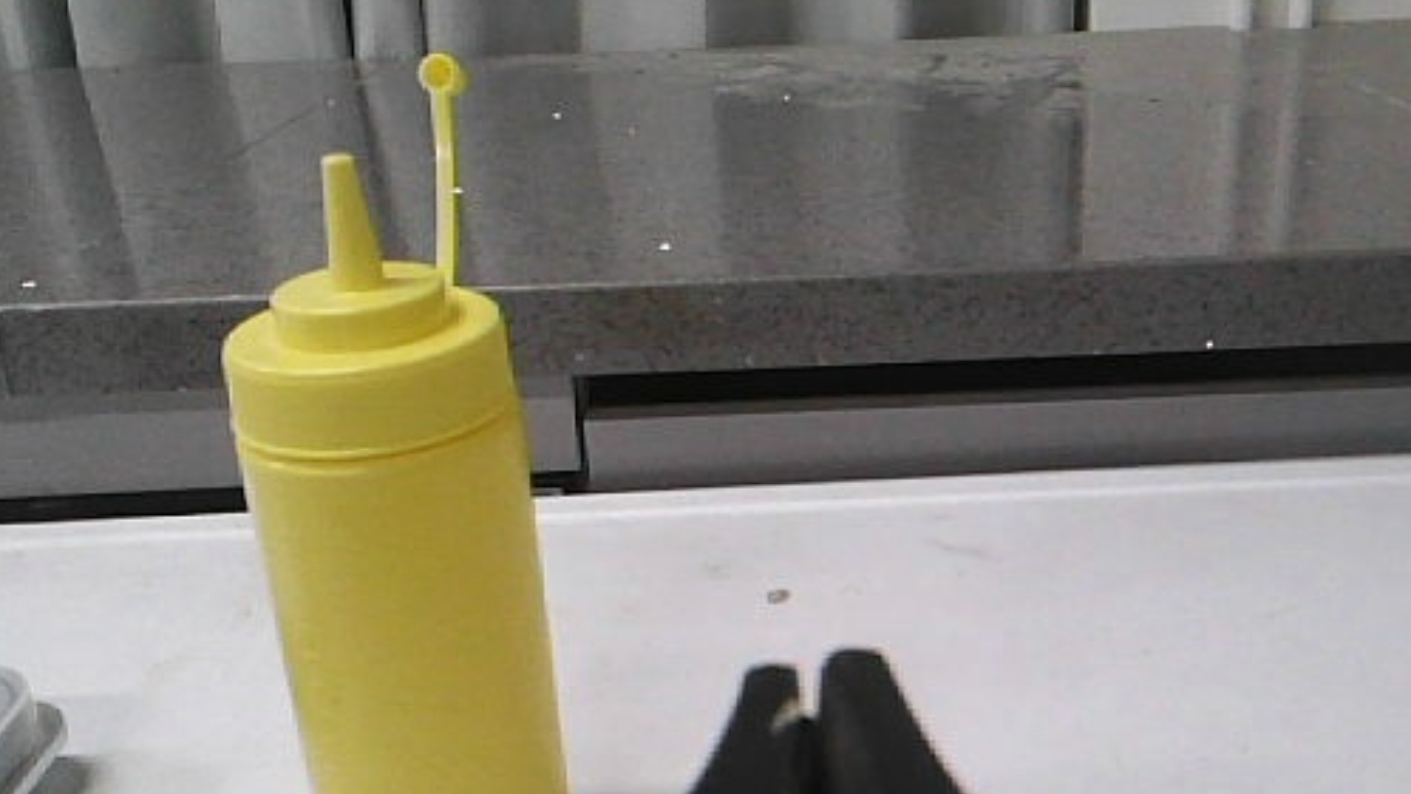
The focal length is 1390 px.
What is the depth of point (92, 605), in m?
0.532
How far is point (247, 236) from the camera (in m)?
0.646
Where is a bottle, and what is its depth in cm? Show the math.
Location: (378, 426)
Edges: (271, 584), (533, 534)
Apparent span = √((533 - 271)² + (584 - 534)²) = 267 px
True span ≈ 5.9 cm
Depth = focal length × true span / apparent span = 1390 × 5.9 / 267 = 30.7 cm
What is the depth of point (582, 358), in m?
0.577
